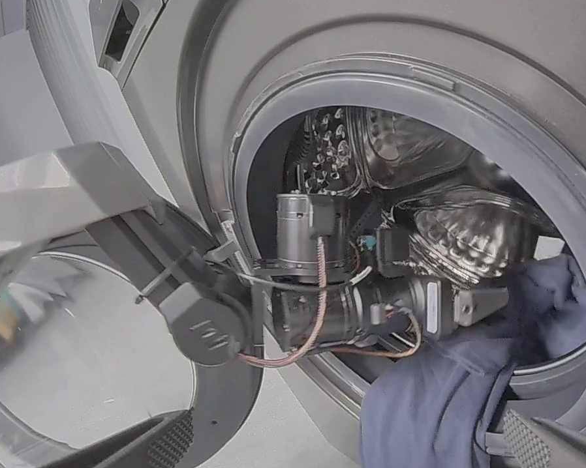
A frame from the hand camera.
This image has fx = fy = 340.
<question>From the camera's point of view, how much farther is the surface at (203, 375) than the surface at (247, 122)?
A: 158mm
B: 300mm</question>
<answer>A: 158mm</answer>
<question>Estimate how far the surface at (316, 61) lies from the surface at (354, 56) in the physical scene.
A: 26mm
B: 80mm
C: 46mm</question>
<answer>A: 26mm</answer>
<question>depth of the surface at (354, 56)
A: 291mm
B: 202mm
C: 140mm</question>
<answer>C: 140mm</answer>
